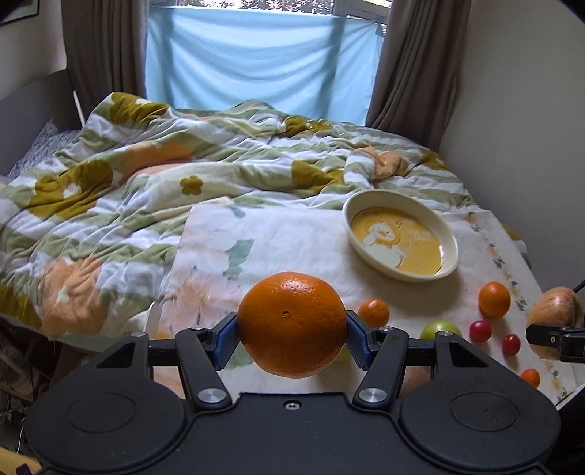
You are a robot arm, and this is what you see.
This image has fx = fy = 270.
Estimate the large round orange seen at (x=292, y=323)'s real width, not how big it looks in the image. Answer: 5.2 centimeters
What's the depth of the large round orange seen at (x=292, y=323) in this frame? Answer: 11.6 centimeters
